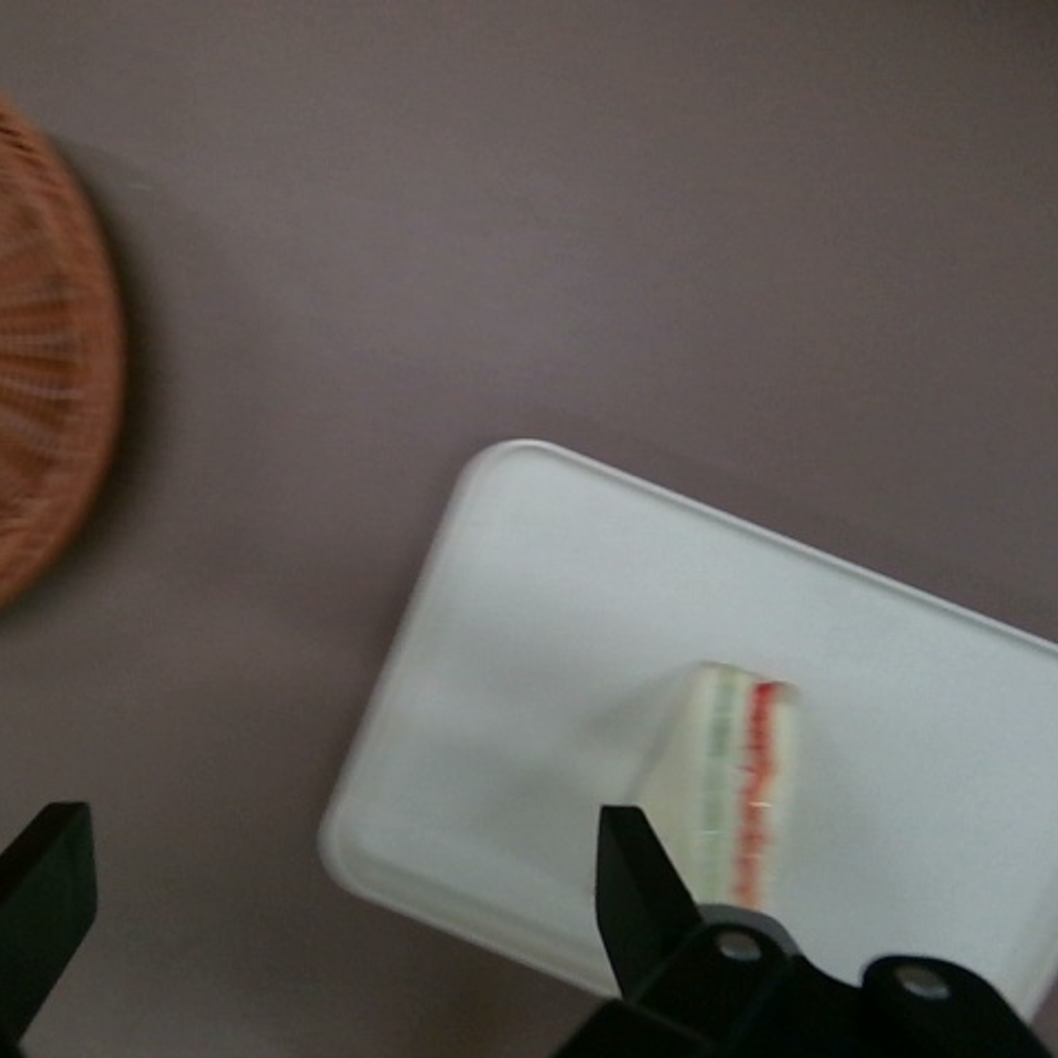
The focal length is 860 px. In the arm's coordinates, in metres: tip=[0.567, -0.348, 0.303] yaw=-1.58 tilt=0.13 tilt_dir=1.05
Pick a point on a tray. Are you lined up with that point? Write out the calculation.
Tray: pixel (521, 662)
Spot straight below the gripper: (454, 583)
Offset right in the image ≈ 0.035 m
Offset up in the image ≈ -0.042 m
Image right, in the arm's axes = (cos(yaw), sin(yaw)) = (cos(-1.58), sin(-1.58)) = (-0.009, -1.000)
Image up, in the arm's axes = (-sin(yaw), cos(yaw)) = (1.000, -0.009)
Move = offset right × image right + offset up × image up = 0.035 × (-0.009, -1.000) + (-0.042) × (1.000, -0.009) = (-0.042, -0.035) m
Goal = tip + move = (0.567, -0.348) + (-0.042, -0.035) = (0.525, -0.383) m
Length of the move = √((-0.042)² + (-0.035)²) = 0.055 m
Lined up (within 0.02 m)? 0.055 ≥ 0.02, so no
